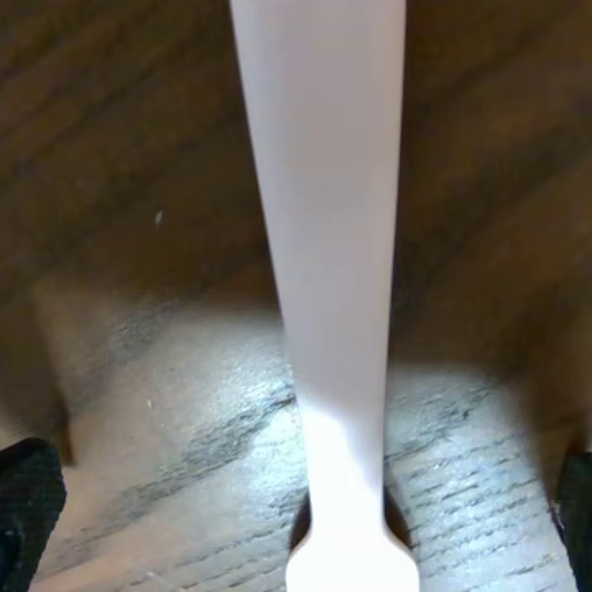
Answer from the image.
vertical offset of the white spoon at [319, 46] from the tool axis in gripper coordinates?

72 millimeters up

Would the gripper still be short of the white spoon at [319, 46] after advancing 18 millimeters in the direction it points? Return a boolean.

False

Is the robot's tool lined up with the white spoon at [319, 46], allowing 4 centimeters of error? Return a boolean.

False

